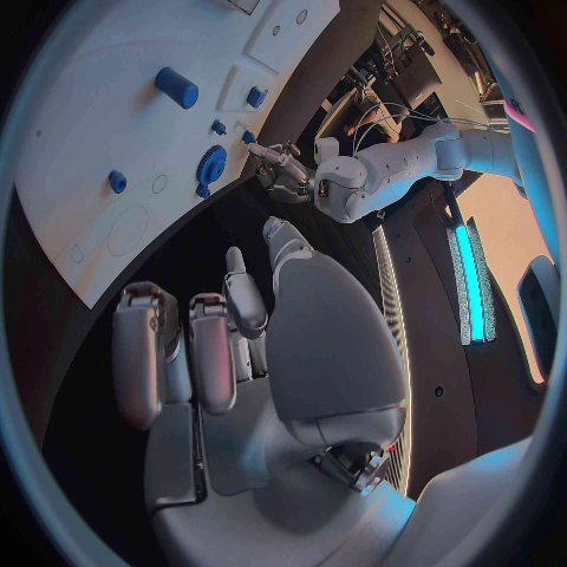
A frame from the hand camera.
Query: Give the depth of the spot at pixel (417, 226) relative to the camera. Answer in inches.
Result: It's about 64 inches away.
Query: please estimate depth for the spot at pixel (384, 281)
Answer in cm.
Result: 173 centimeters.
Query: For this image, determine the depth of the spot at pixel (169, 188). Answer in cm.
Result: Maybe 17 centimeters.
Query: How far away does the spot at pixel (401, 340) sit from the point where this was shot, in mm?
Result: I'd say 1172 millimeters.
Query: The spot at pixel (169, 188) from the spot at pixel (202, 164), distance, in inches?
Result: Looks like 2 inches.
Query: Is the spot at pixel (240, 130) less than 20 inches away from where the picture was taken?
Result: Yep.
